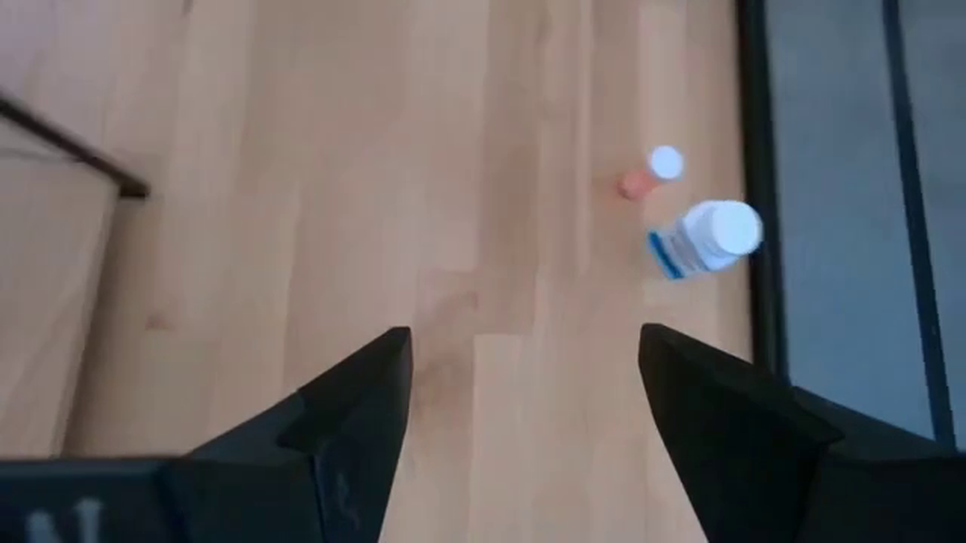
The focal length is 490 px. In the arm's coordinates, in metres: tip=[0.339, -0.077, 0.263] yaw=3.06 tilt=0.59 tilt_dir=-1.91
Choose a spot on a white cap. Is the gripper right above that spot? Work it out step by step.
White cap: pixel (732, 223)
Spot straight below the gripper: (433, 366)
Error right in the picture ≈ 0.199 m
Error up in the picture ≈ 0.096 m
Picture right, in the arm's axes = (cos(yaw), sin(yaw)) = (cos(3.06), sin(3.06)) = (-0.997, 0.082)
Picture up, in the arm's axes = (-sin(yaw), cos(yaw)) = (-0.082, -0.997)
Move = error right × picture right + error up × picture up = 0.199 × (-0.997, 0.082) + 0.096 × (-0.082, -0.997) = (-0.206, -0.079) m
Goal = tip + move = (0.339, -0.077) + (-0.206, -0.079) = (0.133, -0.156) m
Distance to move = √((-0.206)² + (-0.079)²) = 0.221 m
Lined up (within 0.02 m)? 0.221 ≥ 0.02, so no
